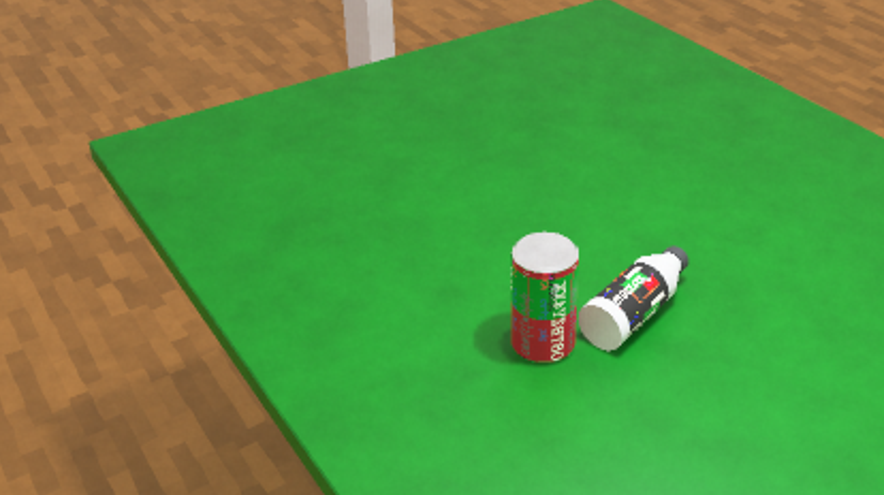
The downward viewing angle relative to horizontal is 36 degrees.
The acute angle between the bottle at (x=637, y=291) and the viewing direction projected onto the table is 43 degrees.
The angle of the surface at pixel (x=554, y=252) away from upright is 90 degrees.
